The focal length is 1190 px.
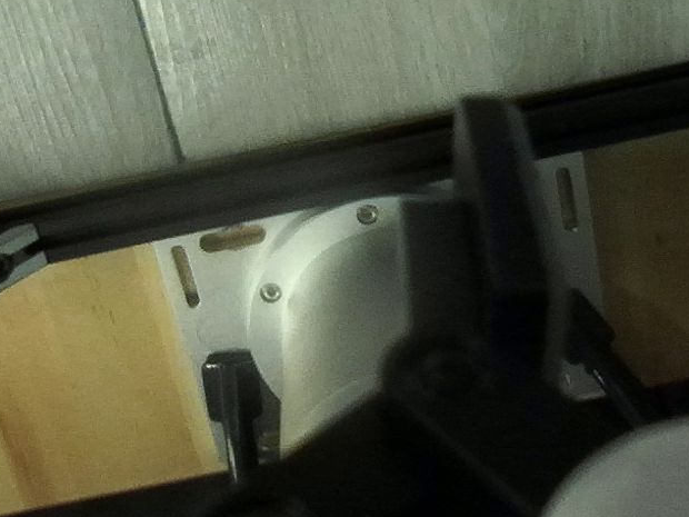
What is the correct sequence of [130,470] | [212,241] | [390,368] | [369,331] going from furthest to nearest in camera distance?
1. [130,470]
2. [212,241]
3. [369,331]
4. [390,368]

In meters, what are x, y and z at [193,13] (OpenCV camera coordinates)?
(-0.060, -0.097, 0.466)

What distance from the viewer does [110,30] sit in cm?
46.9

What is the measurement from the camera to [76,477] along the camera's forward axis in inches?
22.76

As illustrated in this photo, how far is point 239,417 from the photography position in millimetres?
544

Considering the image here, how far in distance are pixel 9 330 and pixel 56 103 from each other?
112 millimetres

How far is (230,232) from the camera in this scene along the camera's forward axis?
51.0 centimetres

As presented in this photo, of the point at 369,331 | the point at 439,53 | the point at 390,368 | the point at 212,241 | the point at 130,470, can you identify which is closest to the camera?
the point at 390,368

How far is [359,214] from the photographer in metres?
0.494

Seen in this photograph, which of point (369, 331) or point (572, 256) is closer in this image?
point (369, 331)

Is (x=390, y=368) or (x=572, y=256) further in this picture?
(x=572, y=256)

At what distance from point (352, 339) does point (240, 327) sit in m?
0.124

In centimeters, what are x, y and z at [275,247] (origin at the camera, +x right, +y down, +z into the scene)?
(-3.0, -0.6, 51.7)

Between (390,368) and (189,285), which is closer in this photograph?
(390,368)

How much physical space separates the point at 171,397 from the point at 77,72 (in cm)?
16.1

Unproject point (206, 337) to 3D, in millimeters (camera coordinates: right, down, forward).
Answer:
(-61, 34, 537)

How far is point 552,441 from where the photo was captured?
0.100m

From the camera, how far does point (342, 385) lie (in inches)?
15.87

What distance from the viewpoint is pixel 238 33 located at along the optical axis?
0.470 m

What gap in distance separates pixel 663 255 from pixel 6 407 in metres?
0.305

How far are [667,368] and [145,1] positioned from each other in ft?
0.947

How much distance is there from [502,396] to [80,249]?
40.9cm

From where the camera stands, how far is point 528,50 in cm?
47.4
